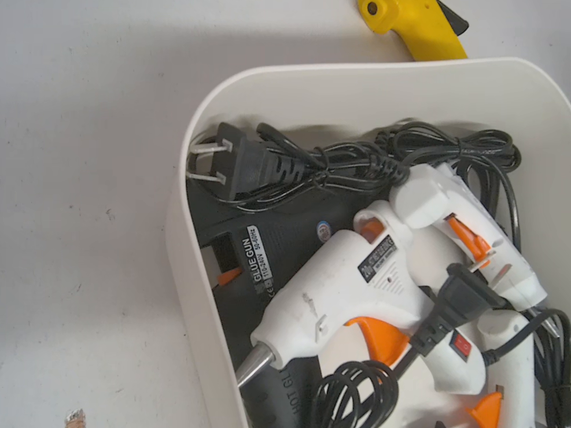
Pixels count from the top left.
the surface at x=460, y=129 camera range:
28.2 cm.
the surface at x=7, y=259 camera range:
16.8 cm.
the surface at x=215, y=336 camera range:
14.4 cm.
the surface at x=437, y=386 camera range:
23.2 cm.
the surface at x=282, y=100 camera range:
18.9 cm.
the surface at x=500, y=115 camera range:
27.6 cm.
